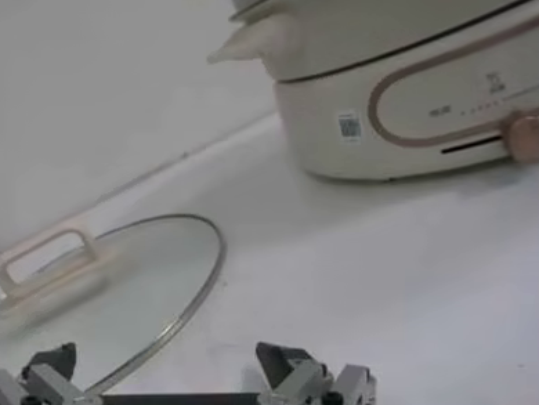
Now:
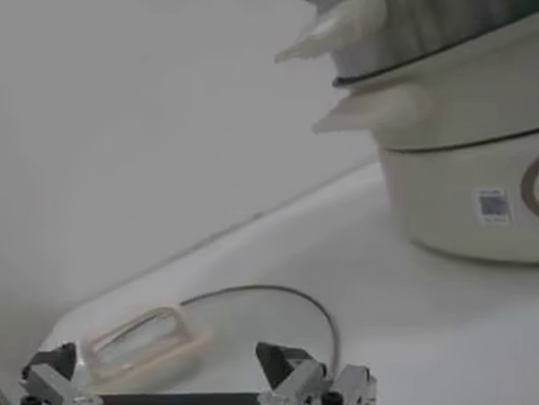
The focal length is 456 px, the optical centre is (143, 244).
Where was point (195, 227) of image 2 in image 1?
[123, 167]
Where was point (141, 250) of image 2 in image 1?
[71, 190]
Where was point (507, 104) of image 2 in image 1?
[355, 32]
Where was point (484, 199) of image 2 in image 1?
[342, 122]
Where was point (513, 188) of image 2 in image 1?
[363, 111]
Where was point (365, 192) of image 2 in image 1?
[277, 131]
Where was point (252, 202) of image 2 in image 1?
[177, 142]
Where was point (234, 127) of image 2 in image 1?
[159, 67]
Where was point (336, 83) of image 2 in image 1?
[233, 18]
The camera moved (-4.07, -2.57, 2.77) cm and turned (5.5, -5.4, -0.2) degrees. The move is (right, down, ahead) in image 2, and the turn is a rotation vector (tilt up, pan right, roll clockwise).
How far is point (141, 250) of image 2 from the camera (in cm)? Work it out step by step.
Same point in image 1: (71, 190)
Lens distortion: small
Corrected for the turn = (71, 190) rotated by (-5.5, 5.4, 0.2) degrees = (115, 234)
Shift in x = 115 − 141 = -26 px
Pixels from centre = 115 − 143 = -28 px
Depth = (focal length × move right − pixels from centre × move ahead) ÷ shift = (456 × (-4.07) − (-28) × 2.77) ÷ (-26) = (-1855.92 − (-77.56)) ÷ (-26) = -1778.36 ÷ (-26) = 68.4 cm
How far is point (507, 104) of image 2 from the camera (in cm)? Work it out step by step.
Same point in image 1: (355, 32)
Lens distortion: small
Corrected for the turn = (355, 32) rotated by (-5.5, 5.4, 0.2) degrees = (401, 75)
Shift in x = 401 − 507 = -106 px
Pixels from centre = 401 − 143 = 258 px
Depth = (focal length × move right − pixels from centre × move ahead) ÷ shift = (456 × (-4.07) − 258 × 2.77) ÷ (-106) = (-1855.92 − 714.66) ÷ (-106) = -2570.58 ÷ (-106) = 24.3 cm
